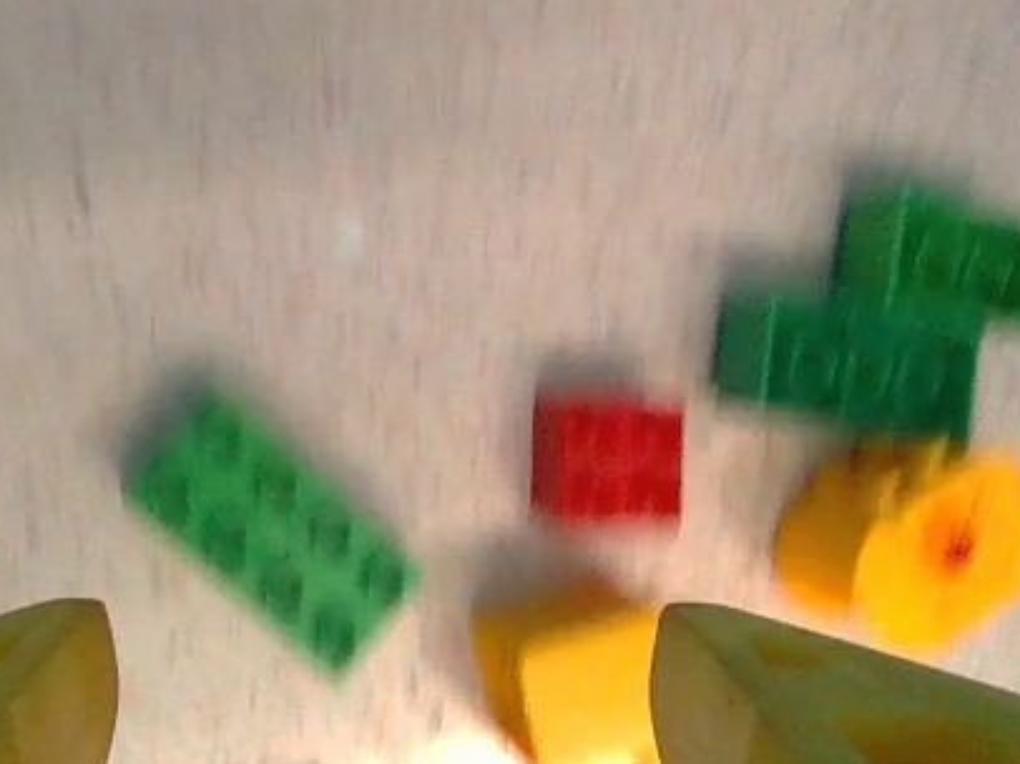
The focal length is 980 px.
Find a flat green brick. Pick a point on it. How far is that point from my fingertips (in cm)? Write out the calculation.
Where the fingertips would meet: at (379, 654), depth ≈ 9.3 cm
Flat green brick: at (272, 529), depth ≈ 21.2 cm
Forward = object depth − fingertip depth = 21.2 − 9.3 = 11.9 cm
Right of the fingertips ≈ -2.2 cm
Down from the fingertips ≈ 1.7 cm
Distance = √(forward² + right² + down²) = √(11.9² + (-2.2)² + 1.7²) = 12.2 cm
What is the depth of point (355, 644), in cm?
21.3
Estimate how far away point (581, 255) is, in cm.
25.2
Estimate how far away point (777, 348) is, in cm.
24.3
